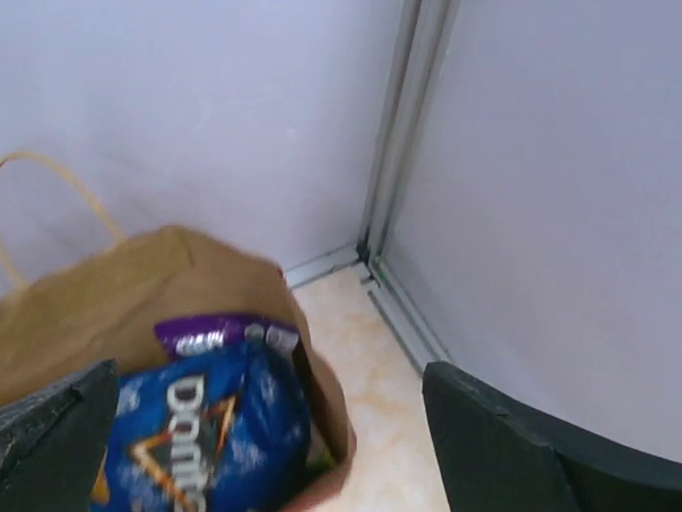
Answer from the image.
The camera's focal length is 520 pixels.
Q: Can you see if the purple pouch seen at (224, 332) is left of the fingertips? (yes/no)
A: yes
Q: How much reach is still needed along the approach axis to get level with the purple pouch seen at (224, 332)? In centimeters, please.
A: 18.8 centimeters
